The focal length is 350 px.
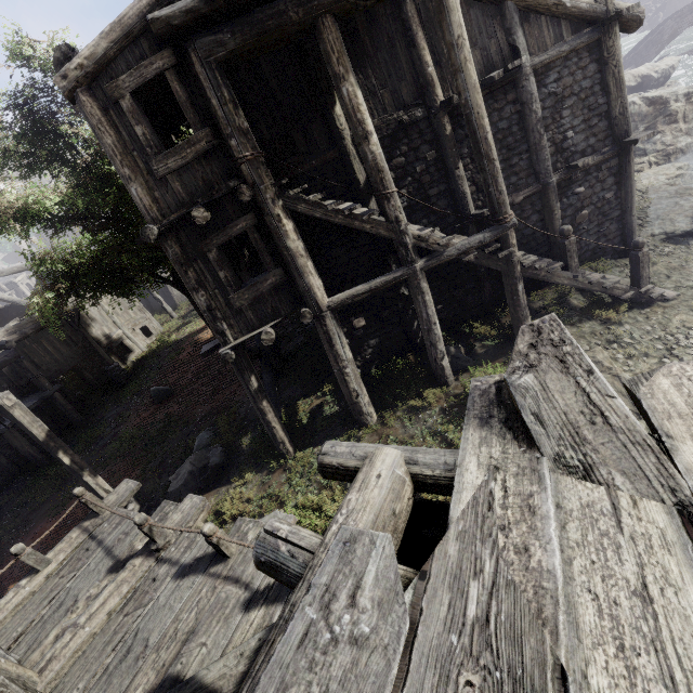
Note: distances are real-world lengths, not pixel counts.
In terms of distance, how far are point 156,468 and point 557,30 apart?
56.0 ft

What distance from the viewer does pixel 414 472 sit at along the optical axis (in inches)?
89.3

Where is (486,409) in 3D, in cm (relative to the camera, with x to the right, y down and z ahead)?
(101, 46, 250)

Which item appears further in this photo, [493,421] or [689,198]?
[689,198]

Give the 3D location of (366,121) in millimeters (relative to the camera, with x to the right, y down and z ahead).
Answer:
(385, -4319, 6660)

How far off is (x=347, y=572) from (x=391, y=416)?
755 centimetres

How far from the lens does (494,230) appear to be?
25.9 feet

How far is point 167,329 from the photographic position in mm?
25859

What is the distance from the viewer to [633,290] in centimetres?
916

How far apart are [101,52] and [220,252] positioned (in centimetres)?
358

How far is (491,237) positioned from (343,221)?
3.41 meters

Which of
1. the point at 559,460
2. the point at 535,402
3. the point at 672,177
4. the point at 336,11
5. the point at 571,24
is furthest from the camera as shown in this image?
the point at 672,177

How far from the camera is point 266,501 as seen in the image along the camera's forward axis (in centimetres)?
839

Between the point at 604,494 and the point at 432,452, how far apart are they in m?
0.93

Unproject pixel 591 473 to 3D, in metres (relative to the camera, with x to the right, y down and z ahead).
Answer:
(1.23, 0.64, 1.74)

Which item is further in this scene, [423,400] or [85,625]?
[423,400]

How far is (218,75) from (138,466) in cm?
1215

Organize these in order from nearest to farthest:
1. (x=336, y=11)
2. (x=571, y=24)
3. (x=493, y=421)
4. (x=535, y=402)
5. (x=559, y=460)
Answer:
(x=559, y=460) < (x=535, y=402) < (x=493, y=421) < (x=336, y=11) < (x=571, y=24)

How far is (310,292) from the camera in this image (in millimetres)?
7637

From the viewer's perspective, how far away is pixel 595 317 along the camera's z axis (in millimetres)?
9234

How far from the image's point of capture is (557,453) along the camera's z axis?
189 centimetres

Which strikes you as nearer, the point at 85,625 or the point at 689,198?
the point at 85,625

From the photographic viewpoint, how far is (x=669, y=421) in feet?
6.18
